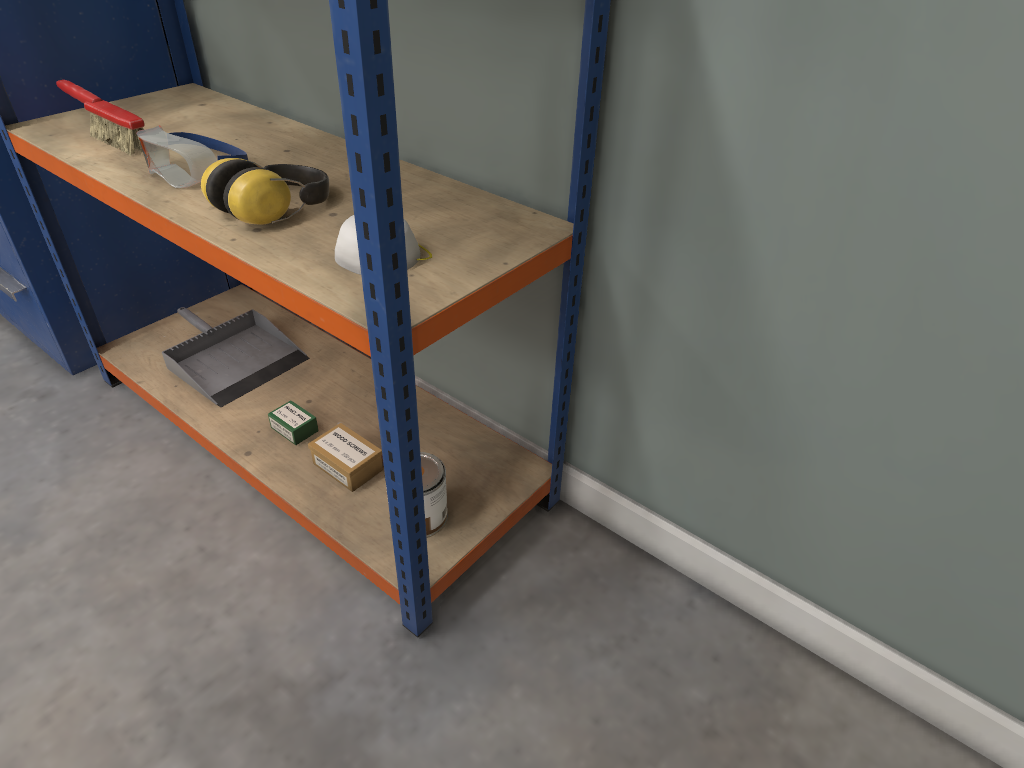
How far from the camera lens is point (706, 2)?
0.860 meters

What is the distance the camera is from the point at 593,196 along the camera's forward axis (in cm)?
110.1

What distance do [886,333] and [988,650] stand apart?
0.516 meters

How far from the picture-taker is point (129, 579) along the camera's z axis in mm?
1323

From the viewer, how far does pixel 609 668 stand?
1211mm

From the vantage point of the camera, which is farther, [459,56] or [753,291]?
[459,56]

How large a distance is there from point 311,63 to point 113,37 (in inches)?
20.62

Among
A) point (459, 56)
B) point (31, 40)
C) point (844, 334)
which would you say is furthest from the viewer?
point (31, 40)

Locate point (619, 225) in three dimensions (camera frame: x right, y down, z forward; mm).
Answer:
(166, -244, 1096)

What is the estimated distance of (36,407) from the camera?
1.691m

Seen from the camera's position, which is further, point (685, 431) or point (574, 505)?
point (574, 505)

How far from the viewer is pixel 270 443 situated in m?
1.474

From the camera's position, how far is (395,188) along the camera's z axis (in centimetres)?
75.4

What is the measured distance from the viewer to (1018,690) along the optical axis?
103.5 cm

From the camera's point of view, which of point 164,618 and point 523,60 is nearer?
point 523,60

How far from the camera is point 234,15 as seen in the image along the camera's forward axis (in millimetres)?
1460

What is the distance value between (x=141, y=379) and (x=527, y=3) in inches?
46.82

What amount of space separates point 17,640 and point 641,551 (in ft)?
3.694

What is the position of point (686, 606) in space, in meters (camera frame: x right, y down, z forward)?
(0.322, 0.410, 1.311)

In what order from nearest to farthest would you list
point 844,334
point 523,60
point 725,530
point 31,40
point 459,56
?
1. point 844,334
2. point 523,60
3. point 459,56
4. point 725,530
5. point 31,40

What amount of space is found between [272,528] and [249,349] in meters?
0.501

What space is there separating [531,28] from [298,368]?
0.963 meters

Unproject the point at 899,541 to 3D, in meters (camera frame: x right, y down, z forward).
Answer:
(0.569, 0.231, 1.044)
